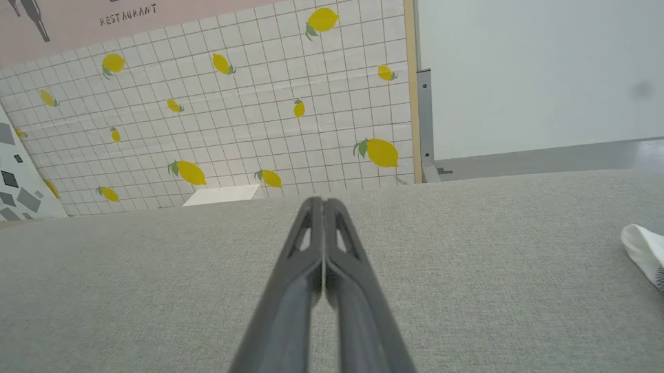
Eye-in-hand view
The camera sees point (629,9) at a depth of 863 mm.
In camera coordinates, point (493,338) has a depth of 220 mm.
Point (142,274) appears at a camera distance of 335 mm.
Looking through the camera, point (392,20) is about 775 mm away.
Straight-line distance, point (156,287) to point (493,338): 282 mm.
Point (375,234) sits 348 mm from the camera.
